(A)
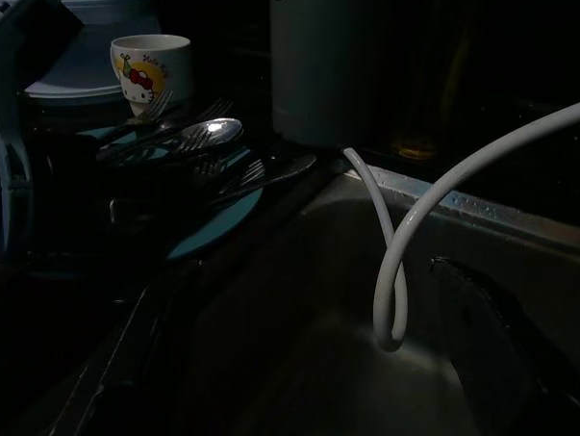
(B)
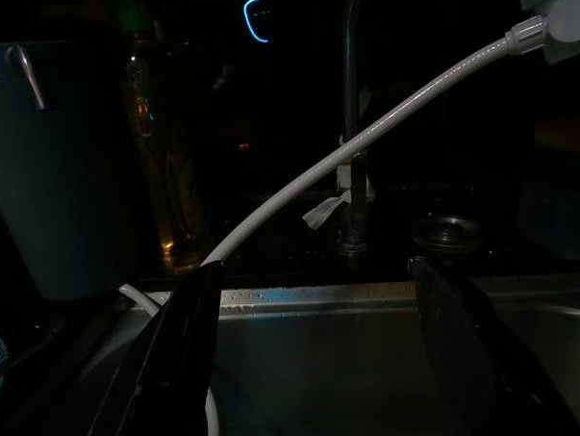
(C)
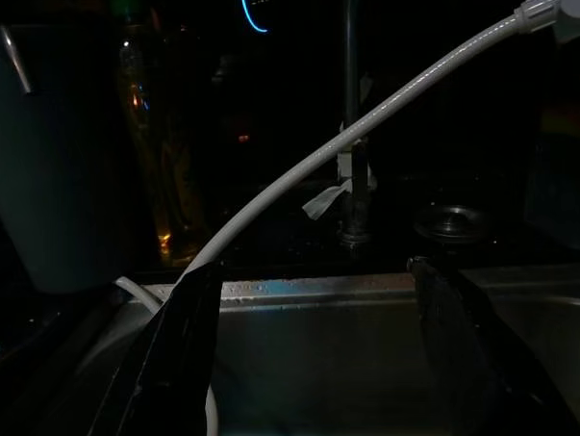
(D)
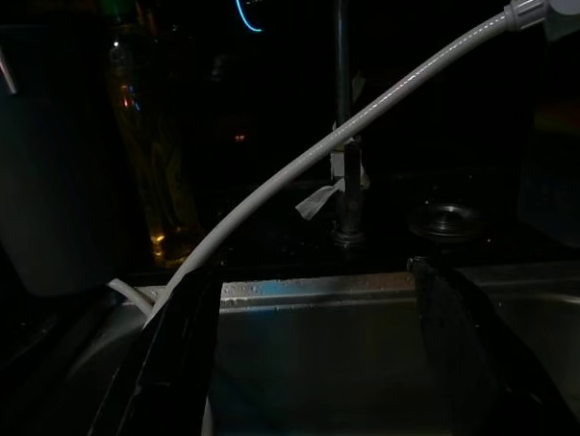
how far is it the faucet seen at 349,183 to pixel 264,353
193 mm
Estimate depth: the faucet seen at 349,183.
347 mm
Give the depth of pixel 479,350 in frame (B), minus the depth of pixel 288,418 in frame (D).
-356 mm
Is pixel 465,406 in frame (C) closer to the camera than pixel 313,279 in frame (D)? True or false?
True
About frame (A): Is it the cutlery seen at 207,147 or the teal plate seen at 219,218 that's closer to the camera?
The teal plate
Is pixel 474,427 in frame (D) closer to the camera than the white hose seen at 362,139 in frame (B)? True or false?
True
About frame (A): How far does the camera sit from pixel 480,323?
83 mm
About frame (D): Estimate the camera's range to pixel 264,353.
396 mm
